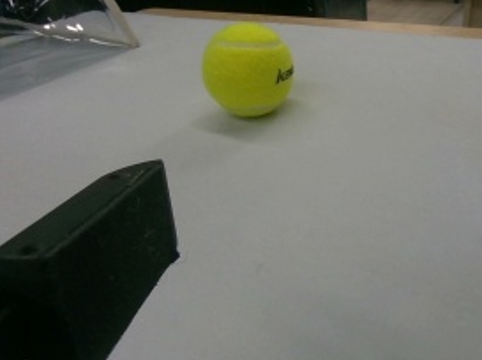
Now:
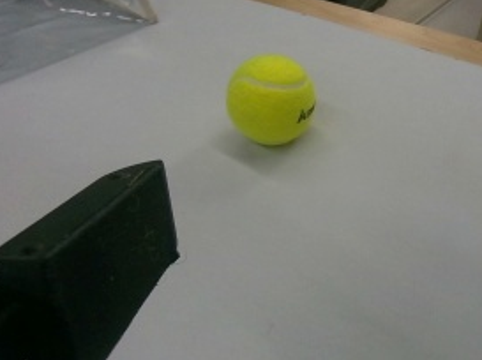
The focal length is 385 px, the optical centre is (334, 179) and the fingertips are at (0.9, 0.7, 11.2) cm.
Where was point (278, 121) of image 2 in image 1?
[255, 80]
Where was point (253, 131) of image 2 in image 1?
[231, 97]
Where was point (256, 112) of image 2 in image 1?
[232, 73]
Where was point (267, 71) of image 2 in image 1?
[239, 32]
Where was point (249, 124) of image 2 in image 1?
[226, 88]
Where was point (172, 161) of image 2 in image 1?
[156, 145]
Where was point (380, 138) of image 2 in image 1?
[365, 99]
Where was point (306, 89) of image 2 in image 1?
[281, 49]
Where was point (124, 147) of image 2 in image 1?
[111, 139]
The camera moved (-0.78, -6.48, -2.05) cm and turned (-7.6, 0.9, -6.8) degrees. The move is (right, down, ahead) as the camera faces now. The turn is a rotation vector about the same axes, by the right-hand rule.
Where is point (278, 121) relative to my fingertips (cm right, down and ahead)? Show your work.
Match in image 1: (255, 80)
Lens distortion: small
Without the rotation = (255, 80) rotated by (7.6, -0.9, 6.8) degrees = (261, 13)
Parallax in y = 13 - 121 = -108 px
Pixels from centre = 13 - 179 = -166 px
Depth = (focal length * move down - pixels from centre * move ahead) / parallax = (385 * (-6.48) - (-166) * (-2.05)) / (-108) = (-2494.8 - 340.3) / (-108) = -2835.1 / (-108) = 26.3 cm
Right of the camera = (x - centre x) * depth / focal length = (278 - 334) * 26.3 / 385 = -3.8 cm
Down from the camera = (y - centre y) * depth / focal length = (121 - 179) * 26.3 / 385 = -4.0 cm
From the fingertips = (right, down, depth) - fingertips = (-3.8, -4.0, 26.3) - (0.9, 0.7, 11.2) = (-4.7, -4.7, 15.1) cm
Between the fingers? no
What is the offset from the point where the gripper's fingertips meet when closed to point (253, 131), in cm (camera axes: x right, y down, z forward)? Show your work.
Match in image 1: (231, 97)
Lens distortion: small
Without the rotation = (231, 97) rotated by (7.6, -0.9, 6.8) degrees = (234, 29)
Parallax in y = 29 - 131 = -102 px
Pixels from centre = 29 - 179 = -150 px
Depth = (focal length * move down - pixels from centre * move ahead) / parallax = (385 * (-6.48) - (-150) * (-2.05)) / (-102) = (-2494.8 - 307.5) / (-102) = -2802.3 / (-102) = 27.5 cm
Right of the camera = (x - centre x) * depth / focal length = (253 - 334) * 27.5 / 385 = -5.8 cm
Down from the camera = (y - centre y) * depth / focal length = (131 - 179) * 27.5 / 385 = -3.4 cm
From the fingertips = (right, down, depth) - fingertips = (-5.8, -3.4, 27.5) - (0.9, 0.7, 11.2) = (-6.7, -4.1, 16.3) cm
Between the fingers? no
